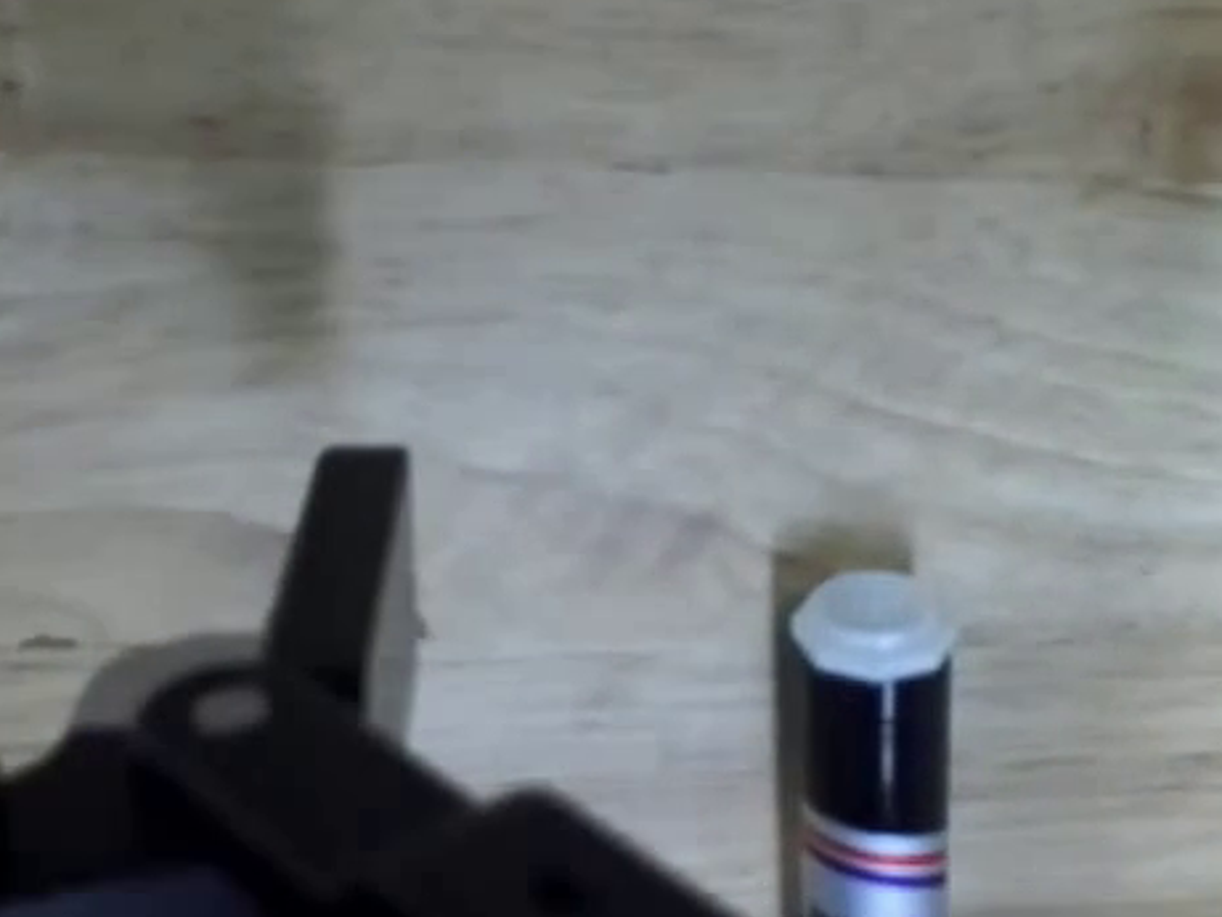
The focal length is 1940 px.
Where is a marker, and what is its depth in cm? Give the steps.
Pixel: (870, 632)
Opposite edges: (803, 767), (946, 766)
Apparent span = sqrt((946 - 803)^2 + (767 - 766)^2) = 143 px
Real span ≈ 1.4 cm
Depth = focal length * real span / apparent span = 1940 * 1.4 / 143 = 19.0 cm
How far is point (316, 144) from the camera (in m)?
0.180
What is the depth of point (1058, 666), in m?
0.214
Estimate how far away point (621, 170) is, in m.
0.186
